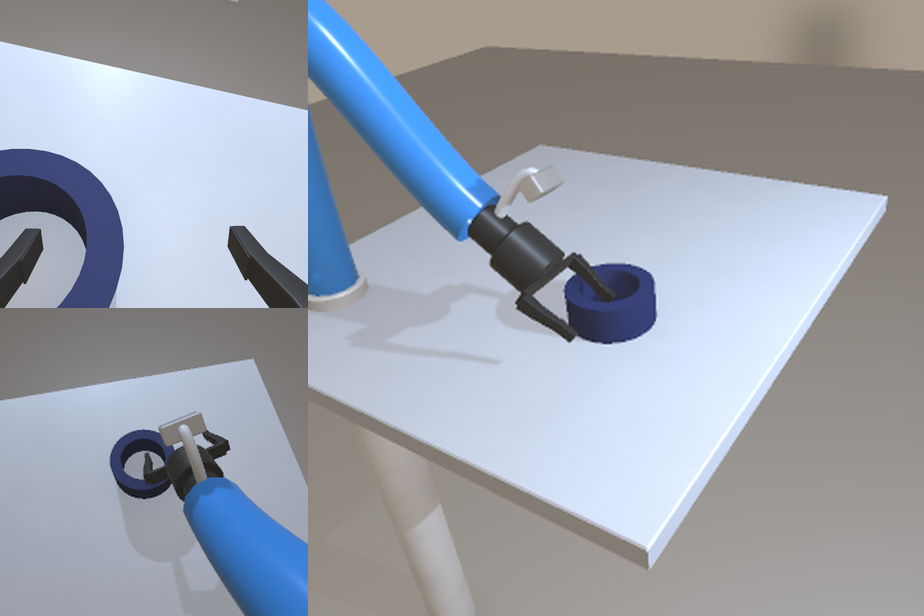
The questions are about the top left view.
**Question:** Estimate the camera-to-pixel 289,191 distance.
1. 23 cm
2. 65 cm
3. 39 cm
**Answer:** 1. 23 cm

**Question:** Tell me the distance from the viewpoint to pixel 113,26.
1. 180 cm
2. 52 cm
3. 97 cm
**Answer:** 1. 180 cm

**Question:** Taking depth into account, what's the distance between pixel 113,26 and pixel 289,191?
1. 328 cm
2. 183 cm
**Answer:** 2. 183 cm

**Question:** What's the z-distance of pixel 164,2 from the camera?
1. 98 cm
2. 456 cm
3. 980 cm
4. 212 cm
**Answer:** 4. 212 cm

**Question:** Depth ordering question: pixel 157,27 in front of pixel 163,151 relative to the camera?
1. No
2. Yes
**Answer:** 1. No

